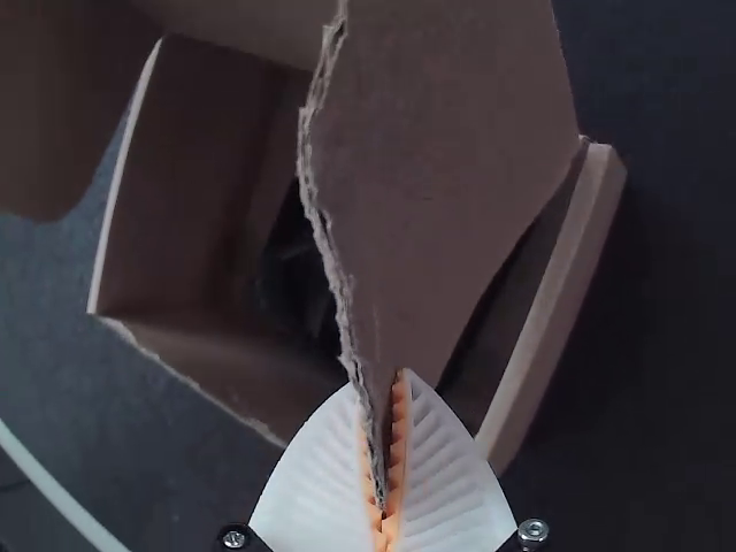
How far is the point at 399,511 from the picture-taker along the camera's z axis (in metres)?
0.12

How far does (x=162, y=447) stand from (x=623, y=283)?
270mm

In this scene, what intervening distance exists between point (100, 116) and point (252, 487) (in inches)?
8.14

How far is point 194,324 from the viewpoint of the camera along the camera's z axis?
0.888ft

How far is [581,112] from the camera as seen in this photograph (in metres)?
0.24

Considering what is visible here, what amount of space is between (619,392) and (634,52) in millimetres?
143

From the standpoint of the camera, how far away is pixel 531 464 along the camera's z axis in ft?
0.84

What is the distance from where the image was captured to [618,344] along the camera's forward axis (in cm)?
23.9

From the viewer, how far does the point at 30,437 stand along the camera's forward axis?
42.3 cm

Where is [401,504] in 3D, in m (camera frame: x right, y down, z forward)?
(0.005, 0.041, 0.116)

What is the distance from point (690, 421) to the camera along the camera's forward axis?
22.5 centimetres

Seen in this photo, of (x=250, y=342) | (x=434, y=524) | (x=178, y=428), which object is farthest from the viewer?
(x=178, y=428)

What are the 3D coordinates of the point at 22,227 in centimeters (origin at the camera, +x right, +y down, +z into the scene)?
(-27.1, -4.8, 41.1)

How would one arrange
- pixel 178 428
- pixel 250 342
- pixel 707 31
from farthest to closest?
1. pixel 178 428
2. pixel 250 342
3. pixel 707 31

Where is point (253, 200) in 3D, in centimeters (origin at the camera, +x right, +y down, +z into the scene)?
(-6.1, -4.4, 30.6)

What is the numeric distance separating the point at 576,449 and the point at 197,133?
0.688 ft

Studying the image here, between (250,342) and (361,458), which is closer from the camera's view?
(361,458)

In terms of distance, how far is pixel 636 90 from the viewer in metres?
0.23

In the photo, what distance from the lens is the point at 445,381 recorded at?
0.888ft

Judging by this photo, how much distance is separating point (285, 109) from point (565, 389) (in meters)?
0.18

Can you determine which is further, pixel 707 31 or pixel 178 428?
pixel 178 428

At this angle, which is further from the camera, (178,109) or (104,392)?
(104,392)

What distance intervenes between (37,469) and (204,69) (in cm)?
36.0
